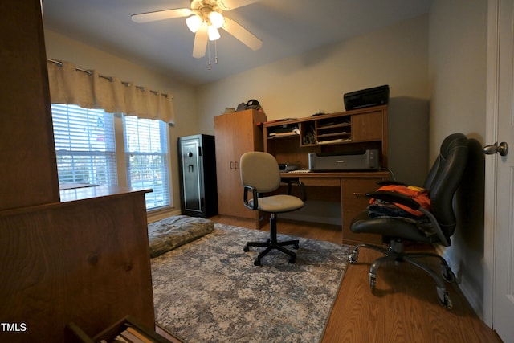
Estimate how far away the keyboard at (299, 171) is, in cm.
246.9
